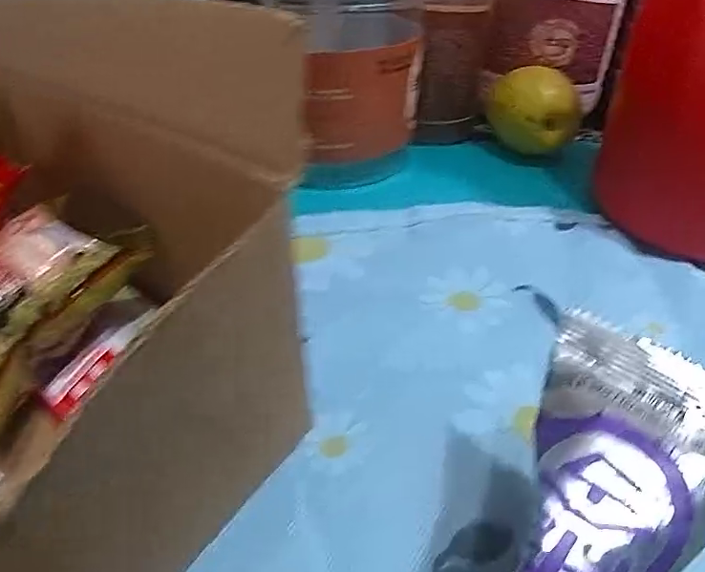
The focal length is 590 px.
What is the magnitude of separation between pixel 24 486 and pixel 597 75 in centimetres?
36.9

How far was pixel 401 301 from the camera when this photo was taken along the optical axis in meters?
0.229

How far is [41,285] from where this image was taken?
0.556 ft

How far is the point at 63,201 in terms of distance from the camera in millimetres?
220

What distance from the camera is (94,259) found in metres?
0.181

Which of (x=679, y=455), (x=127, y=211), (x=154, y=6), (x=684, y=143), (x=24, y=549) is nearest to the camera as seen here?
(x=24, y=549)

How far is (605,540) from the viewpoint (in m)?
0.098

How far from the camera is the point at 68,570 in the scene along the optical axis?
0.100m

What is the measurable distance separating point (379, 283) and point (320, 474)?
9.0cm

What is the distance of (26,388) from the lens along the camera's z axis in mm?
173

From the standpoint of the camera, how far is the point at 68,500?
94mm

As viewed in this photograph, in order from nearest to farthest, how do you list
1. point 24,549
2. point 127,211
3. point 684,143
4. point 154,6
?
point 24,549 < point 154,6 < point 127,211 < point 684,143

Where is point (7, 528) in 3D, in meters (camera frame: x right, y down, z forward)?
(-0.060, 0.034, 0.080)

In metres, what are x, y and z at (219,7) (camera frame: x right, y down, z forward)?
(-0.036, -0.070, 0.133)

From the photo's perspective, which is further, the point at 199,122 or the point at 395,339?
the point at 395,339

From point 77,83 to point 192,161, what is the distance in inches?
2.95

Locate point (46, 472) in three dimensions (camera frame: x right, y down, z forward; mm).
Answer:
(-53, 26, 86)

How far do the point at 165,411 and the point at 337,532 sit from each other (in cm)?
7.0

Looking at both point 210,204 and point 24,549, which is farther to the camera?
point 210,204

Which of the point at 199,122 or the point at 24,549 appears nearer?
the point at 24,549

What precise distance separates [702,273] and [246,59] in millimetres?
228

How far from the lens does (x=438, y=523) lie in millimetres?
156

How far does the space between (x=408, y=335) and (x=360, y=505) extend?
0.233ft
